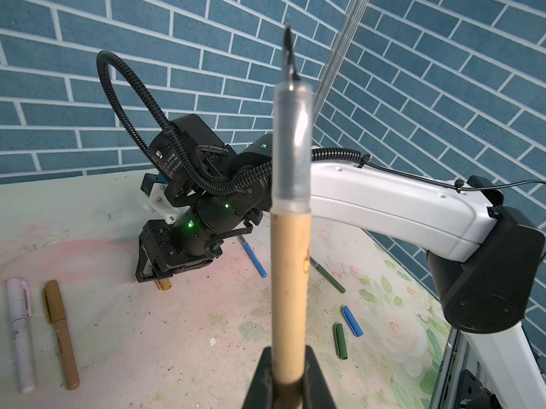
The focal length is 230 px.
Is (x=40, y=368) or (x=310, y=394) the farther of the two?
(x=40, y=368)

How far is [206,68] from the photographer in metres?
0.517

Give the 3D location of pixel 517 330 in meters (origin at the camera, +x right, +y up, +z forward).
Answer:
(0.228, -0.109, 0.192)

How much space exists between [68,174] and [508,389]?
737 mm

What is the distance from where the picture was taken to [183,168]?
0.246 m

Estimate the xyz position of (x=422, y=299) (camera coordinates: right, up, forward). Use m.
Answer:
(0.397, -0.236, 0.567)

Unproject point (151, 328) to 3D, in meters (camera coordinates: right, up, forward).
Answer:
(-0.172, -0.165, 0.324)

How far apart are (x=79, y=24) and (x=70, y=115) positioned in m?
0.131

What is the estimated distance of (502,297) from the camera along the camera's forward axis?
0.181 metres

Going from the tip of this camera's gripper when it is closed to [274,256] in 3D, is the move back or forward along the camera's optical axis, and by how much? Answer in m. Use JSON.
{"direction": "back", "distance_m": 0.025}

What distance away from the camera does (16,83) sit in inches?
14.26

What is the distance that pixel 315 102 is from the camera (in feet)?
2.623

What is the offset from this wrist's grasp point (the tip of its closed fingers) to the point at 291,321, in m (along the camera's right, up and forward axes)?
(0.001, 0.026, -0.024)

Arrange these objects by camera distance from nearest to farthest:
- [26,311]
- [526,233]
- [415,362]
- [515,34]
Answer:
1. [526,233]
2. [26,311]
3. [415,362]
4. [515,34]

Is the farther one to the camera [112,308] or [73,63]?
[73,63]

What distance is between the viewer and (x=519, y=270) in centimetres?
17.1

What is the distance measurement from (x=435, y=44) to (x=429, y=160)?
254 mm

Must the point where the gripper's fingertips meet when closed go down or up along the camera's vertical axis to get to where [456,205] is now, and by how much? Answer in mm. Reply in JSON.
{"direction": "up", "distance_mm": 57}

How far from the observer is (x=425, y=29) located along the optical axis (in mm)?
573

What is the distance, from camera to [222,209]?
245mm

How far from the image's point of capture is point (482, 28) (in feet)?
1.640

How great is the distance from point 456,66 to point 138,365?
818 mm

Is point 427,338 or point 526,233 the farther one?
point 427,338

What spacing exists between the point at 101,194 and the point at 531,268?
0.613 metres

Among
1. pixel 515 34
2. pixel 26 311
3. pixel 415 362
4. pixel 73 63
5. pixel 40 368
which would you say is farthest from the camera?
pixel 515 34

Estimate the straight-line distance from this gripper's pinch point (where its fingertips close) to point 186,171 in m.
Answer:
0.200

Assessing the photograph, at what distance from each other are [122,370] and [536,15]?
2.919 ft
